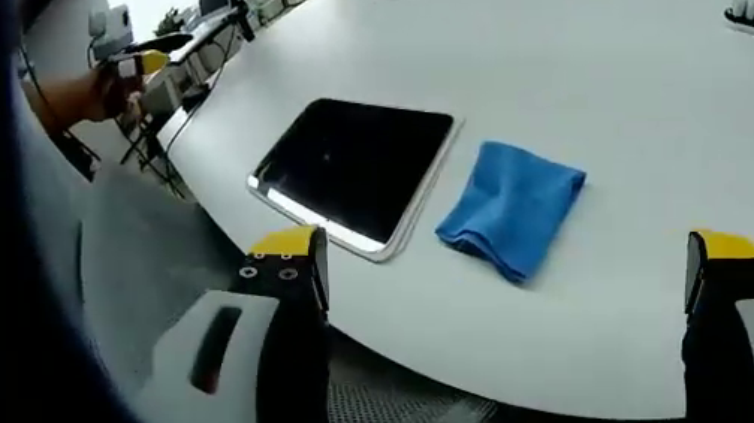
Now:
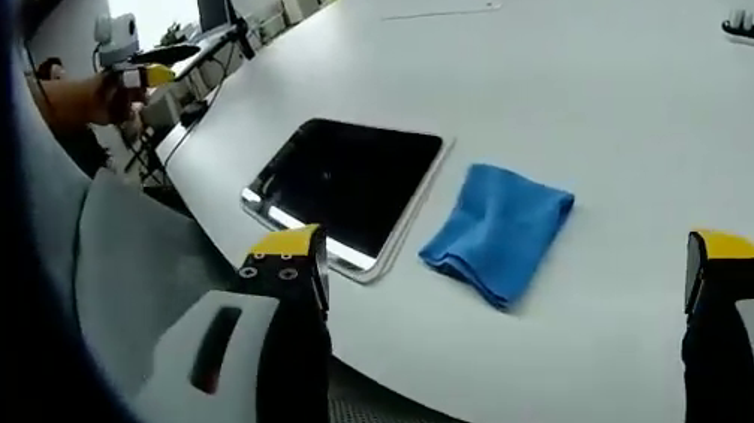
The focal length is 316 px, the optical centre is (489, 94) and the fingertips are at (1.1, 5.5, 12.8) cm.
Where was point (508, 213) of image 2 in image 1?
[523, 189]
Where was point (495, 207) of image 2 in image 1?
[509, 183]
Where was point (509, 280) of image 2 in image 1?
[525, 255]
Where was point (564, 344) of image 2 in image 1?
[579, 319]
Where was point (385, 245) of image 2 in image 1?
[399, 224]
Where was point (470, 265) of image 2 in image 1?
[488, 240]
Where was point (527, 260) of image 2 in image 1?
[541, 236]
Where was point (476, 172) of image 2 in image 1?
[489, 150]
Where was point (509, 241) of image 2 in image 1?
[523, 217]
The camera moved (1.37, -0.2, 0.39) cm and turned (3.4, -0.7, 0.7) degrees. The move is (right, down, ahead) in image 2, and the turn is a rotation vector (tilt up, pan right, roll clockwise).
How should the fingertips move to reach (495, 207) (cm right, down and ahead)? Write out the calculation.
In image 1: (509, 183)
Lens distortion: small
Without the rotation = (509, 183) rotated by (-3.4, 0.7, -0.7) degrees = (515, 203)
Parallax in x = 515 - 495 = 20 px
Pixels from centre = 515 - 489 = 26 px
Depth = (focal length * move right - pixels from centre * move ahead) / parallax = (316 * 1.37 - 26 * 0.39) / 20 = (432.92 - 10.14) / 20 = 422.78 / 20 = 21.1 cm
Right of the camera ~ 0.5 cm
Down from the camera ~ 7.9 cm
Offset = (right, down, depth) - fingertips = (0.5, 7.9, 21.1) - (1.1, 5.5, 12.8) = (-0.6, 2.4, 8.3) cm
Between the fingers? no
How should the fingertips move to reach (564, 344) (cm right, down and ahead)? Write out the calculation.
In image 1: (579, 319)
Lens distortion: too large to triangulate
Estimated depth ~ 14.0 cm
Right of the camera ~ 4.5 cm
Down from the camera ~ 14.9 cm
Offset = (right, down, depth) - fingertips = (4.5, 14.9, 14.0) - (1.1, 5.5, 12.8) = (3.4, 9.4, 1.2) cm
Between the fingers? no
